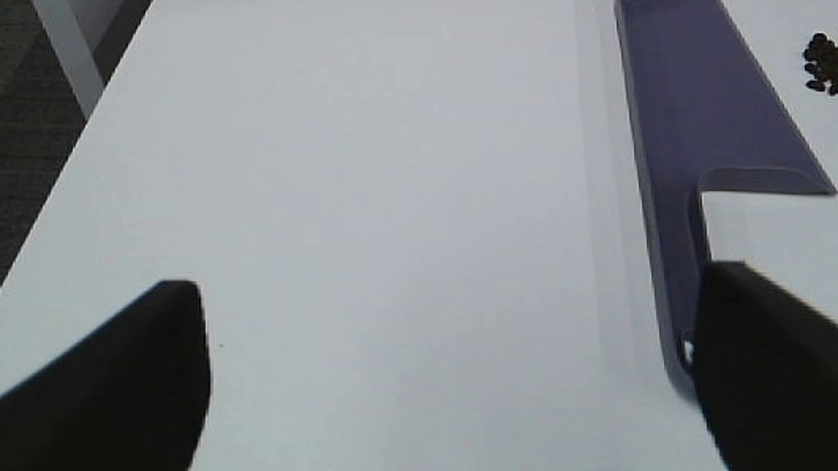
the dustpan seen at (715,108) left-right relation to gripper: right
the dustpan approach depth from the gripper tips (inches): 14.5
